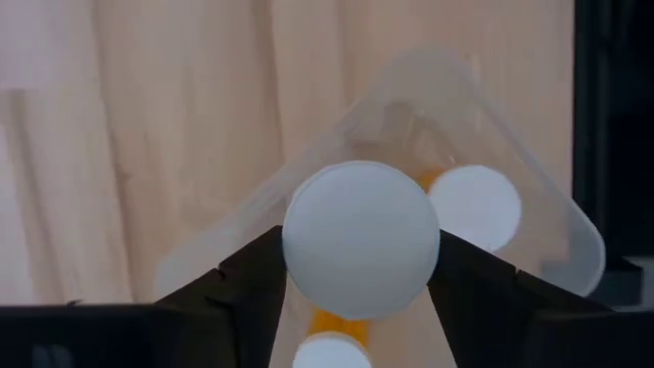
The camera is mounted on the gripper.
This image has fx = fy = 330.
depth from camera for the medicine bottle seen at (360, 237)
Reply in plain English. The image puts the medicine bottle seen at (360, 237) at a depth of 9.3 centimetres.
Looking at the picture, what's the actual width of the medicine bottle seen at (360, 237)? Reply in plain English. For the medicine bottle seen at (360, 237), the width is 4.4 centimetres.
